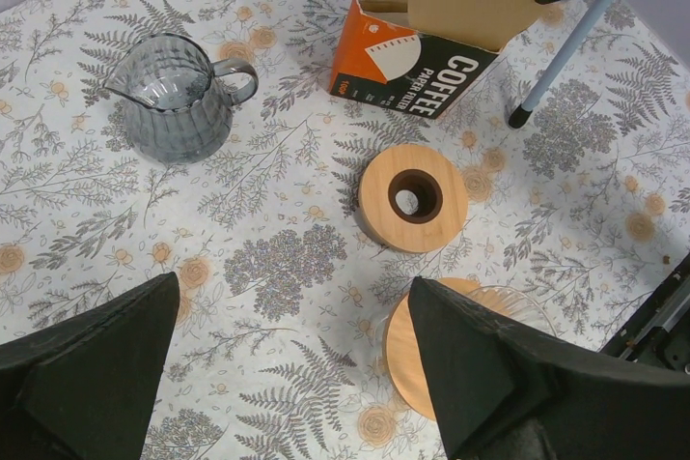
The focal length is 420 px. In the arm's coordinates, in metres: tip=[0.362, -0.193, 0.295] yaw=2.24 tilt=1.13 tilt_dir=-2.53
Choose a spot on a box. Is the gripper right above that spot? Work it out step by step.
Box: at (404, 70)
Where the gripper would land: (258, 323)
Error right in the picture ≈ 0.136 m
Error up in the picture ≈ 0.247 m
Picture right, in the arm's axes = (cos(yaw), sin(yaw)) = (cos(2.24), sin(2.24)) = (-0.620, 0.784)
Picture up, in the arm's axes = (-sin(yaw), cos(yaw)) = (-0.784, -0.620)
Move = error right × picture right + error up × picture up = 0.136 × (-0.620, 0.784) + 0.247 × (-0.784, -0.620) = (-0.278, -0.047) m
Target = tip + move = (0.362, -0.193) + (-0.278, -0.047) = (0.084, -0.240) m
Length of the move = √((-0.278)² + (-0.047)²) = 0.282 m
Lined up (within 0.02 m)? 0.282 ≥ 0.02, so no
